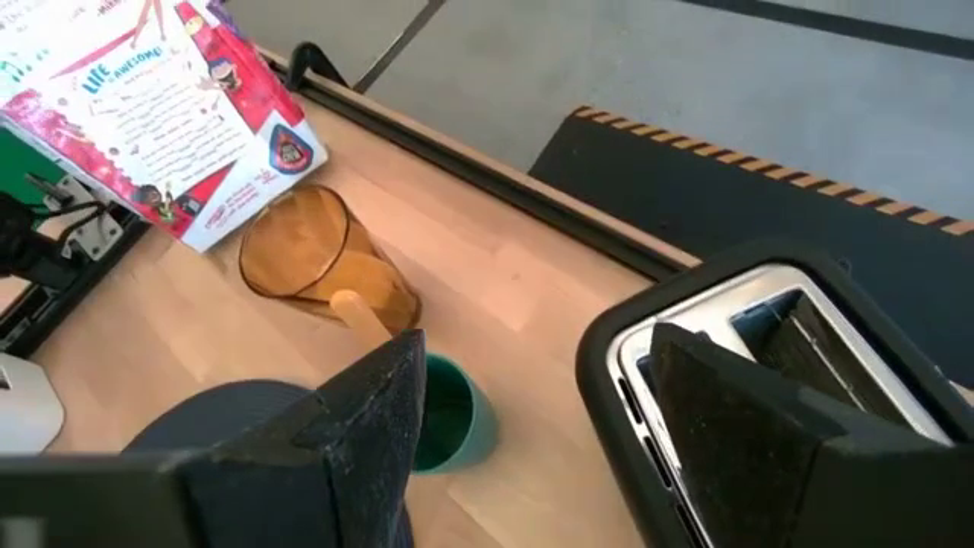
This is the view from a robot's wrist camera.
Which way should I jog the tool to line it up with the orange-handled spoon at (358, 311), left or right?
left
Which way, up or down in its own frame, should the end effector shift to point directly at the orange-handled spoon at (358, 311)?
down
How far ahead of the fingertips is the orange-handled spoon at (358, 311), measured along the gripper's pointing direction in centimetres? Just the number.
17.7
